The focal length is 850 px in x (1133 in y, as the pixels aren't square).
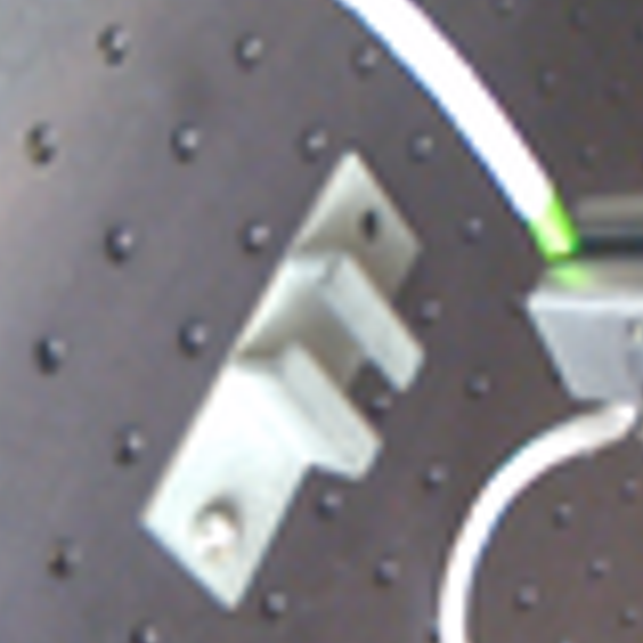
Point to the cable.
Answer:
(370, 20)

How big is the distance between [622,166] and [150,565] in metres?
0.189

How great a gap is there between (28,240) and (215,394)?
0.052 metres

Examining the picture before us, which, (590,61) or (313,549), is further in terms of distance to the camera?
(590,61)

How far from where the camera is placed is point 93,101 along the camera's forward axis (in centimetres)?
19.1

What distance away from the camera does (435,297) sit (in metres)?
0.241

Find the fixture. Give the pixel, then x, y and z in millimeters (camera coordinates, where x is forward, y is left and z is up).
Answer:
(288, 386), at (186, 7, -11)

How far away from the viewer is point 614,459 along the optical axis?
28.2cm

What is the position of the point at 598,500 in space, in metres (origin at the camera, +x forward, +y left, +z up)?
(0.278, -0.094, -0.046)

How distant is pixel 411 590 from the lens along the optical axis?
0.781 ft

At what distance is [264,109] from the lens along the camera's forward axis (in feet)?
0.700

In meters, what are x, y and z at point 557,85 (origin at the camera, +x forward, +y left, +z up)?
(0.266, -0.076, 0.058)

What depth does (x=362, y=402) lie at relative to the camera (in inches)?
9.02

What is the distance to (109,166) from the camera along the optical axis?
19.4 cm

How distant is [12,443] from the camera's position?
0.183m

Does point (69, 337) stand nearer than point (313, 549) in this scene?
Yes

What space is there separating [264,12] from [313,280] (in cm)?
5.3
